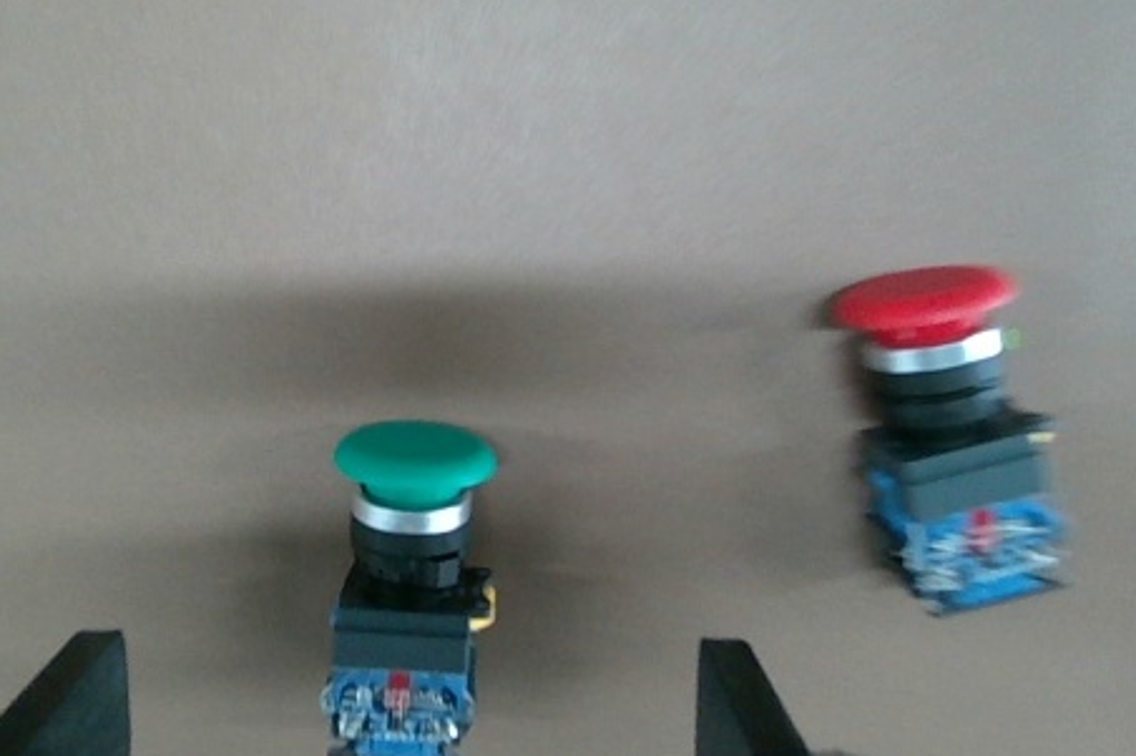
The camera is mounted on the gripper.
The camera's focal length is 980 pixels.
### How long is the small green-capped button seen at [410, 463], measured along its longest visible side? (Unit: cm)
~3.8 centimeters

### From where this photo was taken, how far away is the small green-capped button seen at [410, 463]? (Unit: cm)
~23.1 centimeters

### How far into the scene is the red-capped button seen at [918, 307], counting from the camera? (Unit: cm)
~22.5 centimeters

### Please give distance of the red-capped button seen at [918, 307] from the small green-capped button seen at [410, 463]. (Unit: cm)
~12.4 centimeters

